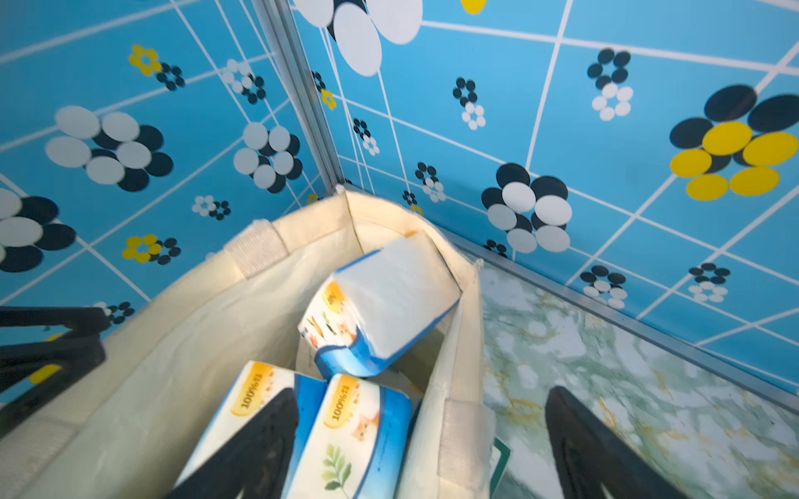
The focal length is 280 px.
How far from the tips of my gripper is the blue-and-white pack at (381, 302) (millimetres)? Format: JSON
Answer:
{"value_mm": 106}
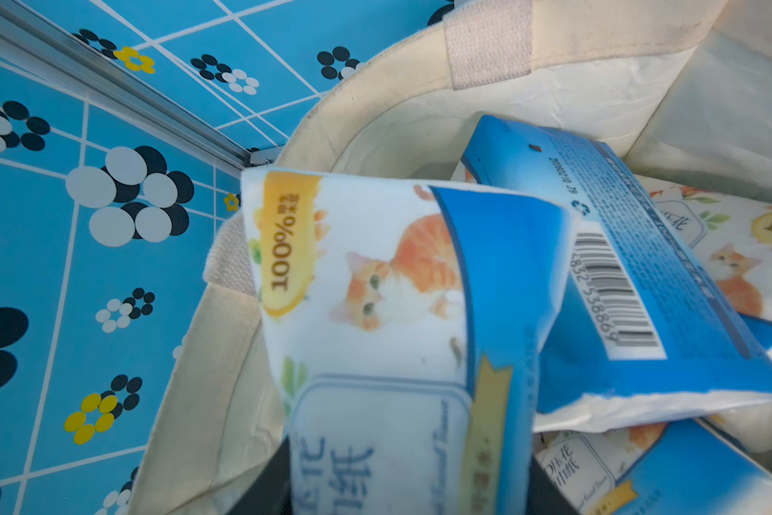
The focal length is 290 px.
How far from the tips of my gripper is the blue-and-white cat-print tissue pack at (411, 279) (millimetres)? Format: JSON
Answer:
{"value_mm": 49}
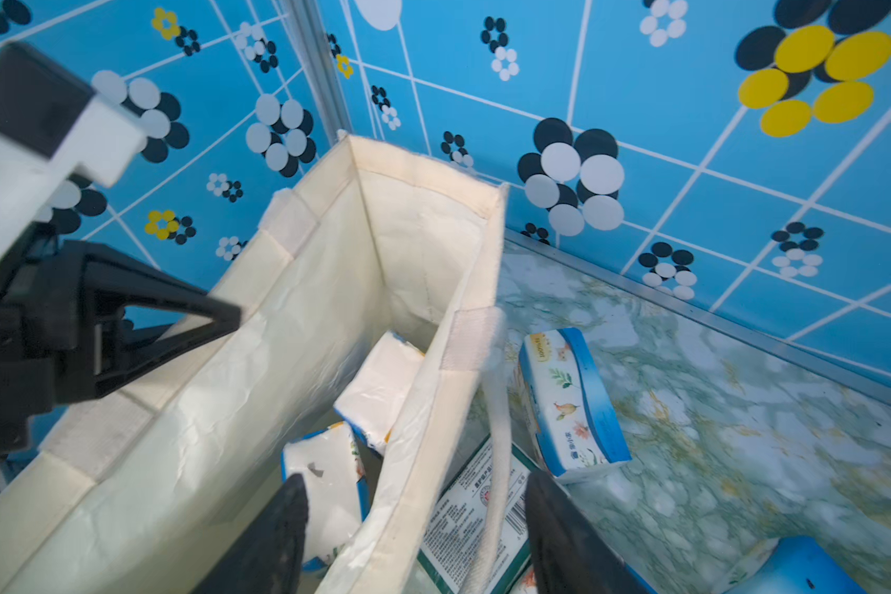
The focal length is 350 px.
How far from the tips of my gripper is the blue-and-white tissue pack at (578, 437) (millimetres)? Format: JSON
Answer:
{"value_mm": 293}
